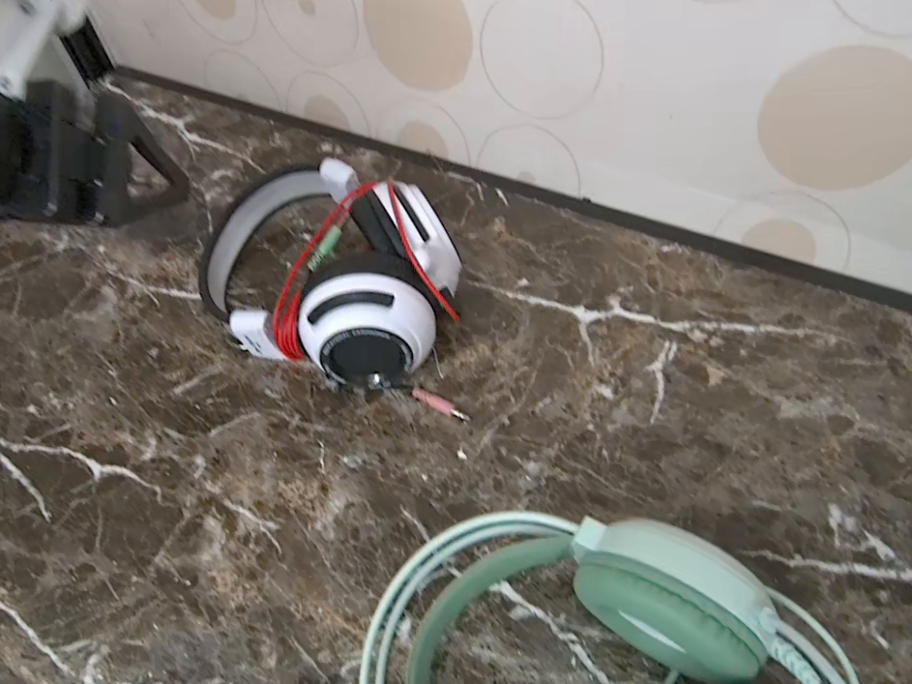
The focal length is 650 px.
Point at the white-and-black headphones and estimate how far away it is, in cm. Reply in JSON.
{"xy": [353, 323], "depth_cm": 43.0}
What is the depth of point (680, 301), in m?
0.512
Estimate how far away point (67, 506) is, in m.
0.487
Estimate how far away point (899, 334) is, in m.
0.477
